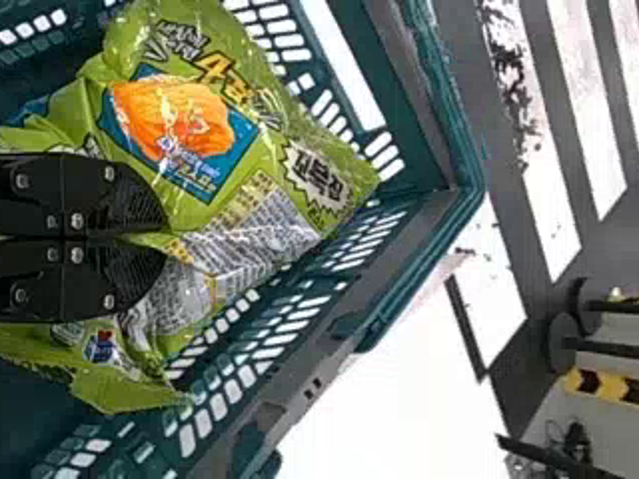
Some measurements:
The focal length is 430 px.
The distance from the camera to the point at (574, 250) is 2.47 m.
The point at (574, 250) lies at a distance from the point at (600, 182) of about 0.59 m.
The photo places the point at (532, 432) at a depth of 2.11 m.
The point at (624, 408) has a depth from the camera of 2.15 m.
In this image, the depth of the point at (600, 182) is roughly 2.74 m.
